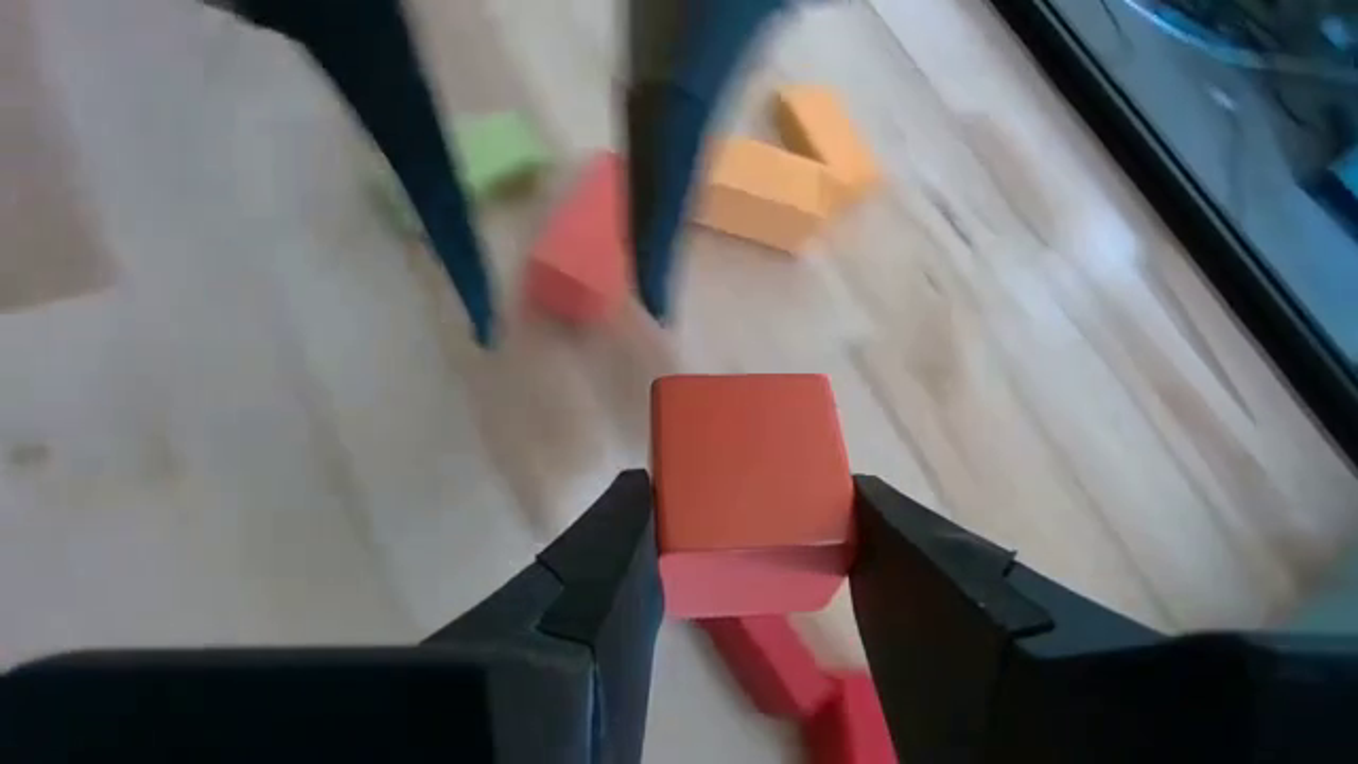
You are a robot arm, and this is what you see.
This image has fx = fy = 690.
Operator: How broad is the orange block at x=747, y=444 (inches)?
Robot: Roughly 1.1 in
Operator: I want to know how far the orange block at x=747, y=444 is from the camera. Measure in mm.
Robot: Roughly 103 mm
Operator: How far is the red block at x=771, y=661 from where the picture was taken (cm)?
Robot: Roughly 20.9 cm
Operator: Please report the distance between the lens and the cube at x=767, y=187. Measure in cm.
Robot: Roughly 28.5 cm
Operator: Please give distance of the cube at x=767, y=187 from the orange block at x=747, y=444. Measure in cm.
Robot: Roughly 20.5 cm
